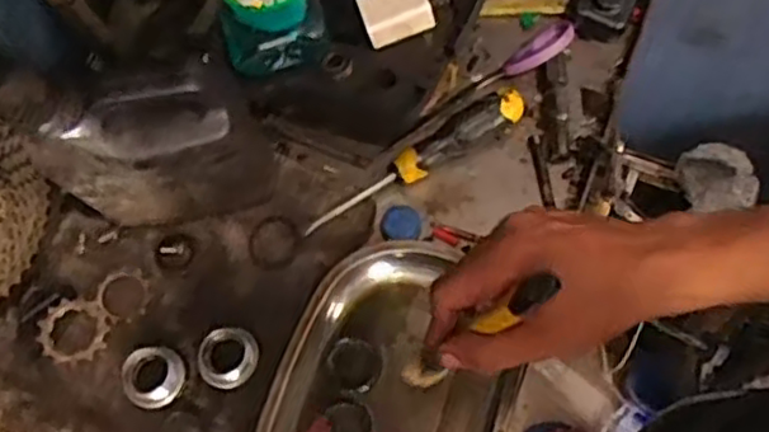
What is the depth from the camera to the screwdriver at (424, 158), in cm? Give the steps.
Edge pixels: (302, 234), (524, 101)
Physical span across the line of sight ~ 20.1 cm
Apparent span = sqrt((524 - 302)**2 + (234 - 101)**2) = 259 px
Focal length ~ 790 px
Distance = focal length * physical span / apparent span = 790 * 20.1 / 259 = 61.3 cm
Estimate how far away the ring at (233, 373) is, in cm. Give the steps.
Edge pixels: (228, 327), (228, 390)
Physical span across the line of sight ~ 4.5 cm
Apparent span = 390 - 327 = 63 px
Distance = focal length * physical span / apparent span = 790 * 4.5 / 63 = 56.4 cm
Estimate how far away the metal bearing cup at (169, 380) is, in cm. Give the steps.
Edge pixels: (120, 377), (185, 377)
Physical span across the line of sight ~ 4.6 cm
Apparent span = 185 - 120 = 65 px
Distance = focal length * physical span / apparent span = 790 * 4.6 / 65 = 55.9 cm
